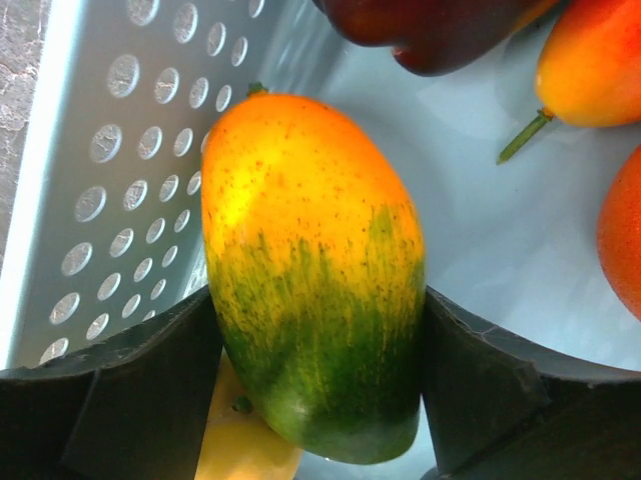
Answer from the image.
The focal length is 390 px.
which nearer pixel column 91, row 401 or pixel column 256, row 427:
pixel column 91, row 401
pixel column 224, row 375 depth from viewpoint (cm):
12.3
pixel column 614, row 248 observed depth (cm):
11.3
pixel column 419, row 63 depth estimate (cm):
10.7
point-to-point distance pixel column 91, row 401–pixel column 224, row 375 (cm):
6.5
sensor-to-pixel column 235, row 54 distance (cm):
10.9
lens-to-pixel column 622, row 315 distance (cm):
14.3
